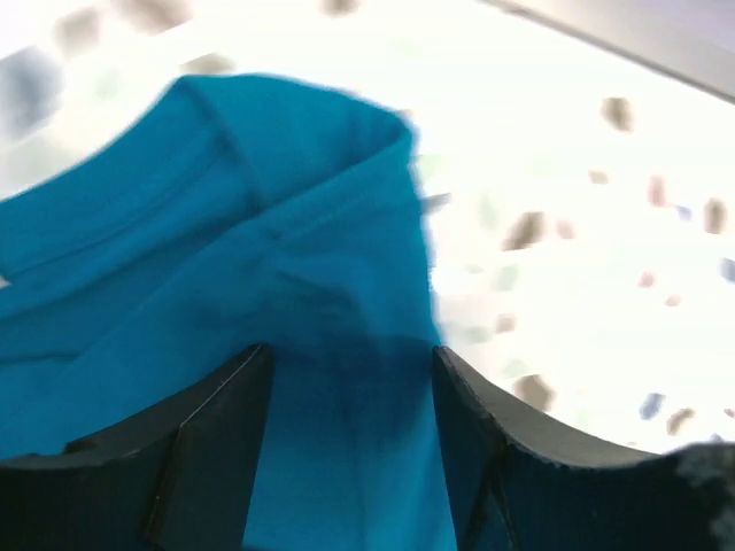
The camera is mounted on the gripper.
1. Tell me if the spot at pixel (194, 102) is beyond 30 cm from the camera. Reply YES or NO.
NO
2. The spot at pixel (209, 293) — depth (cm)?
The camera is 13.5 cm from the spot at pixel (209, 293).
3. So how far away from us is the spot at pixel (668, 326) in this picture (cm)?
The spot at pixel (668, 326) sits about 21.5 cm away.
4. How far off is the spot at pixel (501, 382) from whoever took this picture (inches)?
It's 7.4 in away.
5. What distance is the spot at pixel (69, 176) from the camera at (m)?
I'd estimate 0.126 m.
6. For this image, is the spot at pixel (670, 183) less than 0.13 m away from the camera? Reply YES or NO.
NO
